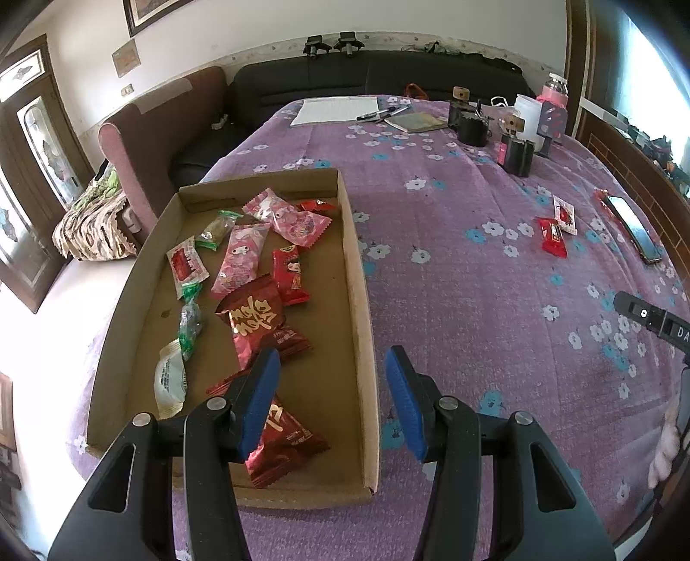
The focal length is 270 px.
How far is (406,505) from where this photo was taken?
11.4 centimetres

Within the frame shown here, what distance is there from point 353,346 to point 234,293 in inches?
3.74

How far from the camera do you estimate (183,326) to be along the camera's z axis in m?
0.18

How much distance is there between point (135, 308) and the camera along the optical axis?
0.20 m

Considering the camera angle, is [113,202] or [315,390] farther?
[113,202]

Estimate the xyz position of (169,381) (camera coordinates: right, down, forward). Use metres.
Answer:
(-0.115, 0.069, 0.152)

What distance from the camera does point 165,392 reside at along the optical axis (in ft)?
0.48

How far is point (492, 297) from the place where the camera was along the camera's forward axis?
199 millimetres

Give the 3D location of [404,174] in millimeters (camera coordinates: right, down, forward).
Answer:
(93, -142, 317)

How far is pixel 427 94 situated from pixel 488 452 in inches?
60.50

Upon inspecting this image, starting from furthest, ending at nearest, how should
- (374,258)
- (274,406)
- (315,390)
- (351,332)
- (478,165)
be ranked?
1. (478,165)
2. (374,258)
3. (351,332)
4. (315,390)
5. (274,406)

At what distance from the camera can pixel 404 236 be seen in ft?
0.82

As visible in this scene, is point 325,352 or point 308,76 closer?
point 325,352

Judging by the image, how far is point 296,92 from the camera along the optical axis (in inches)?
46.59

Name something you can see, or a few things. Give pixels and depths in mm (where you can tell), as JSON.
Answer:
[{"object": "white-and-red sachet", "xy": [565, 215]}, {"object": "red bar", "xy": [553, 236], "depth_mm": 215}, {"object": "shallow cardboard tray", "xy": [360, 302], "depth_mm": 178}]

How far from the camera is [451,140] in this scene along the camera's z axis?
0.39 meters

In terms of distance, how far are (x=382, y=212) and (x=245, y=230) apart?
0.14 m

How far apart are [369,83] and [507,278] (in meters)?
1.38
